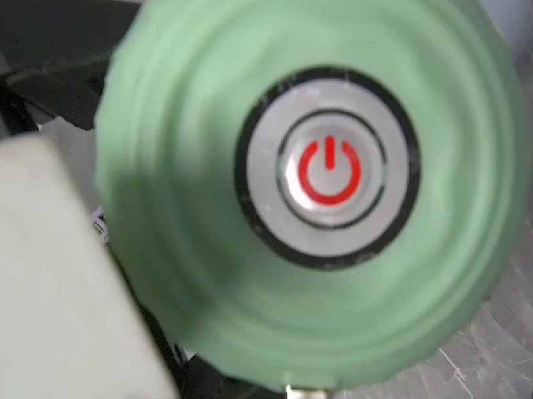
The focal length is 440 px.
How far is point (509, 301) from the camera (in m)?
0.367
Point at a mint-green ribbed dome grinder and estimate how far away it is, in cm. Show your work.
Pixel: (314, 146)
Edge pixels: (98, 155), (528, 155)
Apparent size = 528 - 98 = 430 px
Actual size ≈ 7.4 cm
Distance = focal length · actual size / apparent size = 440 · 7.4 / 430 = 7.6 cm
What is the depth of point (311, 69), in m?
0.072
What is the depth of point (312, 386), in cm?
7.9
